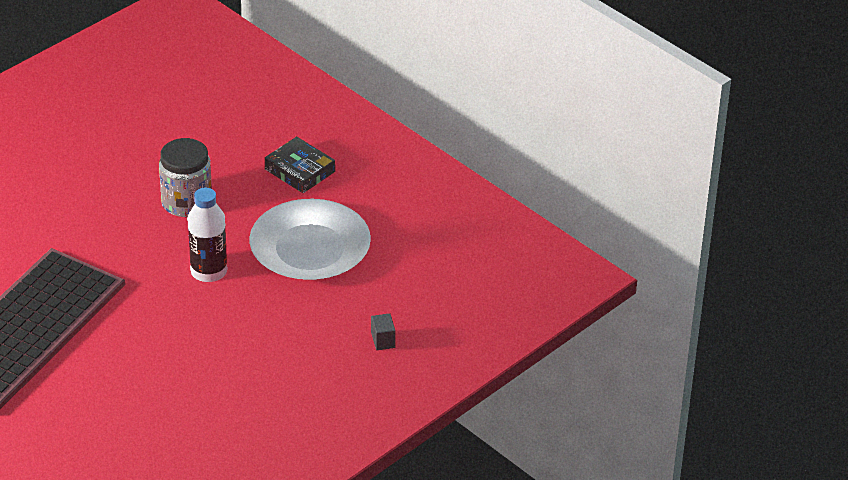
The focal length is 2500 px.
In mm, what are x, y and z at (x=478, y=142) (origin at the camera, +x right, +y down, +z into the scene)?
(86, -154, 3955)

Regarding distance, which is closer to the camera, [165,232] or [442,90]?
[165,232]

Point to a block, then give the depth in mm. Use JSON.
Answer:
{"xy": [383, 331], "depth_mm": 3452}

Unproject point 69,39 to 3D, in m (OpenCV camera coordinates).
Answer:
(-0.565, -0.320, 3.986)

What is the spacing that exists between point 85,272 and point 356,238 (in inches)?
15.48

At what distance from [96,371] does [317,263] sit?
0.370m

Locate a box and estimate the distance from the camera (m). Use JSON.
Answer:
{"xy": [299, 164], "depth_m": 3.729}

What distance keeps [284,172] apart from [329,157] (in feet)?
0.239

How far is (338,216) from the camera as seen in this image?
144.15 inches

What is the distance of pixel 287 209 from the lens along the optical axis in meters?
3.666

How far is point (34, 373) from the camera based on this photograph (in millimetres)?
3420

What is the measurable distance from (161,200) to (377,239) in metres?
0.326

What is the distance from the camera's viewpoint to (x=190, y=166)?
11.840ft

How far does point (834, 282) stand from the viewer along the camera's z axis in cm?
468.9

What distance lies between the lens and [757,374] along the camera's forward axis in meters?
4.503

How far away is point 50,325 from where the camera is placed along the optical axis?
347.4 centimetres

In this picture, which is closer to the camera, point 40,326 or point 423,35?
point 40,326

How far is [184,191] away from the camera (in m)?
3.632
